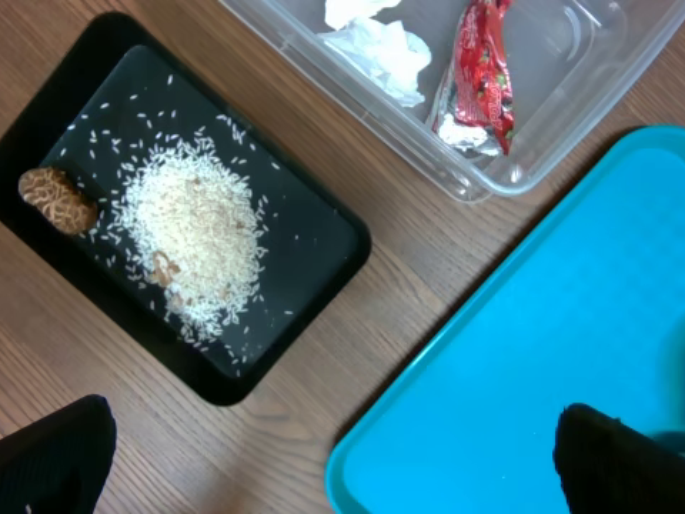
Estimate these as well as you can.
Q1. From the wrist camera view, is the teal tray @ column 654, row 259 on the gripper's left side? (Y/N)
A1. N

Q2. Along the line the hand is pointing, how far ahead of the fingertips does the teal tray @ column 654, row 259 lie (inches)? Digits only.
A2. 10.4

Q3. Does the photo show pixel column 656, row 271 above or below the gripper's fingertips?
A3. above

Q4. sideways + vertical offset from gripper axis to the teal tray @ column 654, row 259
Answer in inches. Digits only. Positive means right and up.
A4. (10.1, -3.6)

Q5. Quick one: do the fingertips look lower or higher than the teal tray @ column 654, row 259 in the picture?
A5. lower

